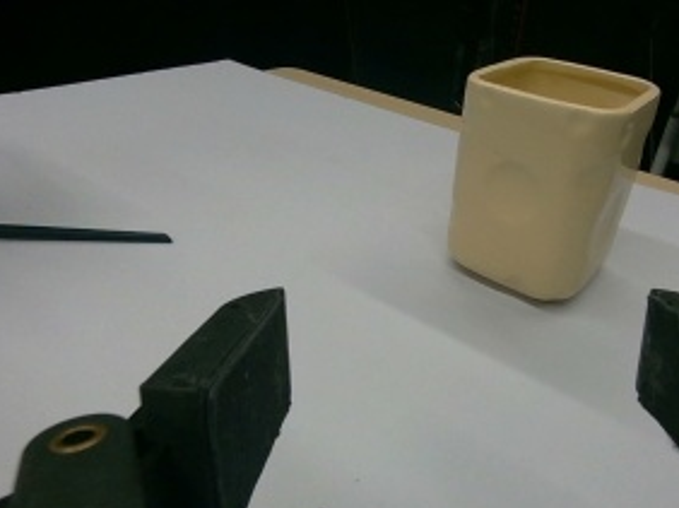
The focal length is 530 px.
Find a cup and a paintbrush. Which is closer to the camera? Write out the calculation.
Cup: pixel (547, 174), depth ≈ 24.8 cm
Paintbrush: pixel (54, 232), depth ≈ 30.8 cm
Comparison: 24.8 < 30.8
Closer to the camera: cup
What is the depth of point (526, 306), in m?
0.29
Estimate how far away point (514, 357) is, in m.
0.26
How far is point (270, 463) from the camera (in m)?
0.20
